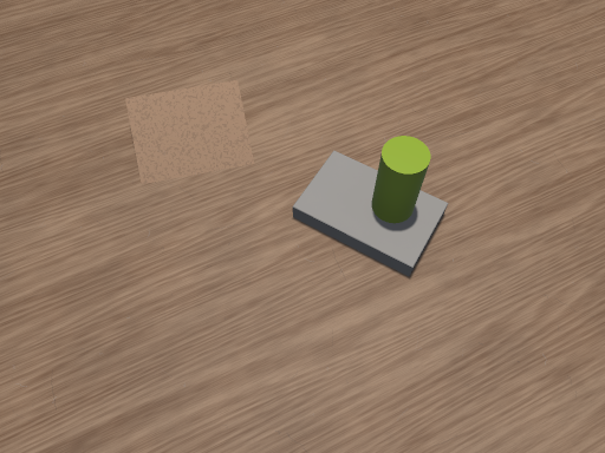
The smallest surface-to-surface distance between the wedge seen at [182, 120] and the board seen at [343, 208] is 5.3 cm.
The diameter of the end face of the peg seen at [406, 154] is 3.1 cm.
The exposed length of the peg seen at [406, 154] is 5.8 cm.
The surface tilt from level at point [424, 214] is 0 deg.
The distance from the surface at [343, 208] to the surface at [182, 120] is 14.8 cm.
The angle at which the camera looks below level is 59 deg.
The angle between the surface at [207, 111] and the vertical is 63 deg.
